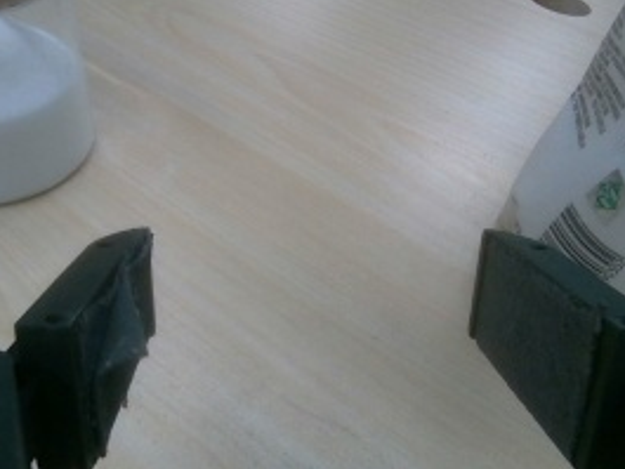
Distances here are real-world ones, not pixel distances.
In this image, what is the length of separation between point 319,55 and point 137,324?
257mm

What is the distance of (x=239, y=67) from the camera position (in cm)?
28.0

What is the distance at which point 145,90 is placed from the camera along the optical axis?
252mm

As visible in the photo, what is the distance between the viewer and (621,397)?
0.238 ft

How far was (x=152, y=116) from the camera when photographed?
0.781 ft

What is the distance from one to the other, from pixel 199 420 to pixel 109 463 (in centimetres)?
2.6

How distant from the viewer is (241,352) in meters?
0.165

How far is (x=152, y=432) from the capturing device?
143 millimetres

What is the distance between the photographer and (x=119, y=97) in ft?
0.802

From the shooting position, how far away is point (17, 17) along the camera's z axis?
14.6 cm

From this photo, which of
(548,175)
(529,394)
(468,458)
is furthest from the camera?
(548,175)

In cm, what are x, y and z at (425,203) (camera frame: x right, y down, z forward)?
(4.9, -1.3, 22.9)

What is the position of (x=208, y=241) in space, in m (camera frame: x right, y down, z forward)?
(-0.040, 0.003, 0.193)

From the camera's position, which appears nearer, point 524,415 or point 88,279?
point 88,279

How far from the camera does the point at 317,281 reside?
190 mm

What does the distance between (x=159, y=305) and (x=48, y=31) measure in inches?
3.87

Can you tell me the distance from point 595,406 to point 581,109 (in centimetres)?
14.9

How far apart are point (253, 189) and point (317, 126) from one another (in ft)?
0.190

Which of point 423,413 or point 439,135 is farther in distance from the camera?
point 439,135

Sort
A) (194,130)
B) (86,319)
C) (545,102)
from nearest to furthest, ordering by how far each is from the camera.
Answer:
(86,319)
(194,130)
(545,102)

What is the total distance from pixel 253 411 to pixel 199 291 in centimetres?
4.7

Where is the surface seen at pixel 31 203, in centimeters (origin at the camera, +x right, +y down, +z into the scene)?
(-11.0, -1.2, 19.0)

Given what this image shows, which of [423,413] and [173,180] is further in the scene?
[173,180]
